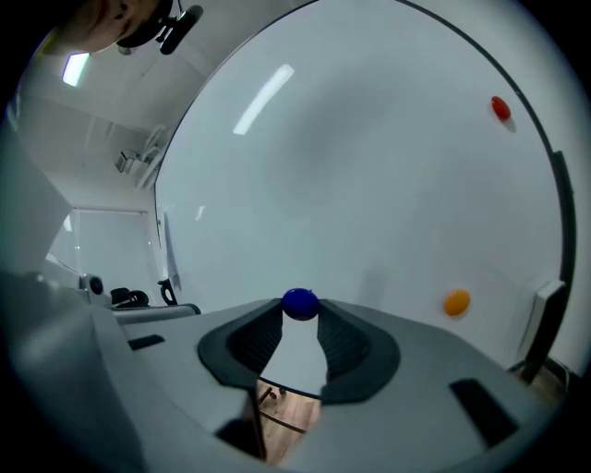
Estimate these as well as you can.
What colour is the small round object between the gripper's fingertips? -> It is dark blue.
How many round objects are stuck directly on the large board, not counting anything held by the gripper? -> There are two round objects stuck on the board.
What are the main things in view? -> In view are a large whiteboard, a few small round magnets, a gripper with two dark fingers, ceiling lights, and part of a wooden floor.
Estimate how far from the lens the smooth white whiteboard at x=369, y=186 is. I need it in cm. -> 12.5 cm
